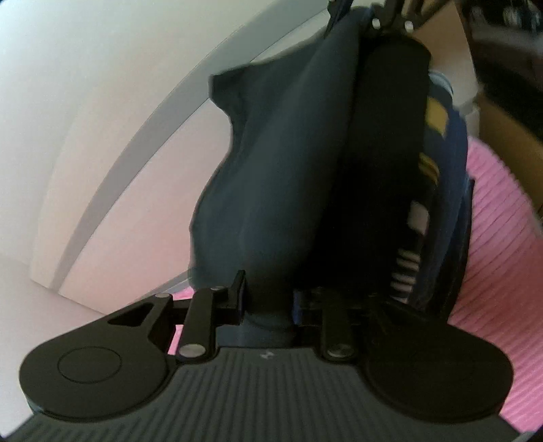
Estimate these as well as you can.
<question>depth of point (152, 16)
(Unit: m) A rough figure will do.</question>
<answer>0.26</answer>
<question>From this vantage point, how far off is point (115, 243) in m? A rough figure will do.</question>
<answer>0.62</answer>
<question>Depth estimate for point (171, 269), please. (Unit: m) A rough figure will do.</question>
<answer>0.73</answer>
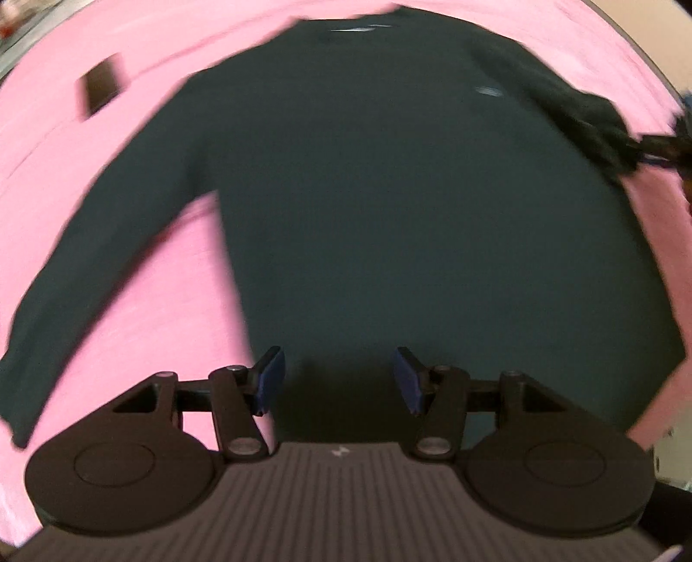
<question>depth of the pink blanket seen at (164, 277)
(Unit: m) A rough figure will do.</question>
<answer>0.25</answer>
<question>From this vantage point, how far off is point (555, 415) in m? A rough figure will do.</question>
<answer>0.07</answer>
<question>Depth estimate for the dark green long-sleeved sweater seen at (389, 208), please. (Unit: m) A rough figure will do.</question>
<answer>0.26</answer>
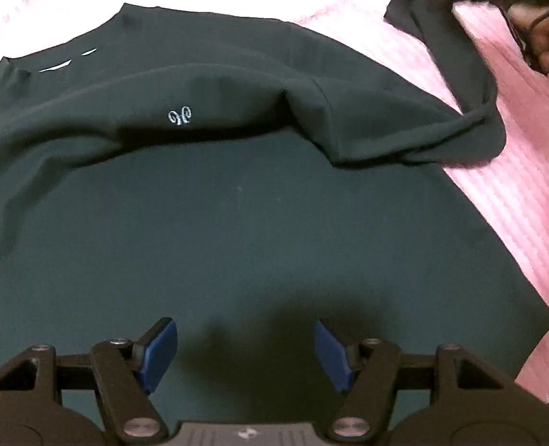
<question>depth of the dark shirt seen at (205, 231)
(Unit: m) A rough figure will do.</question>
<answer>0.27</answer>
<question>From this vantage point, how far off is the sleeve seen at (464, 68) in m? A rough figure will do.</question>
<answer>0.36</answer>
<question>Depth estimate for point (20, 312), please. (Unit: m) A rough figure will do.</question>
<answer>0.23</answer>
